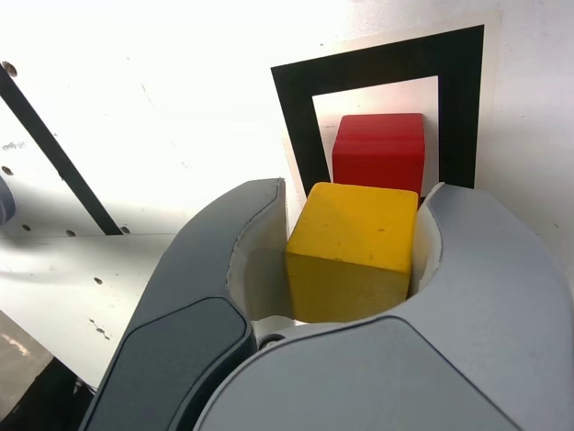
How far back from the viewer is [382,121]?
0.584 ft

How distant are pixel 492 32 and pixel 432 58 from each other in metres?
0.025

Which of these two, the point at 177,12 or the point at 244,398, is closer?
the point at 244,398

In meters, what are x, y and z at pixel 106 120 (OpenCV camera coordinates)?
(-0.117, -0.061, 0.230)

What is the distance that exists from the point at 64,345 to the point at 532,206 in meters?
0.587

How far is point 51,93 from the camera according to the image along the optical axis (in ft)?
0.743

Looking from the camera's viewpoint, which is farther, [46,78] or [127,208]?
[127,208]

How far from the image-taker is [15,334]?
2.863 meters

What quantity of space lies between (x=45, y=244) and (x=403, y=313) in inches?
15.04

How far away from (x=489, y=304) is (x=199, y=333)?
0.174ft

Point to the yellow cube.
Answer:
(353, 252)

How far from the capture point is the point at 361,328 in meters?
0.061

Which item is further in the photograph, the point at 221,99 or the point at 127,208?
the point at 127,208

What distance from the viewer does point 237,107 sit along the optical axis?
0.202 metres

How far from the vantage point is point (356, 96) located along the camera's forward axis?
0.597ft

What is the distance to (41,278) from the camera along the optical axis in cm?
39.4

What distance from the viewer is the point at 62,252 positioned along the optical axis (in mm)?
347

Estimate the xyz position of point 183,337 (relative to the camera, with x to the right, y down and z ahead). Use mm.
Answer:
(-20, 23, 68)
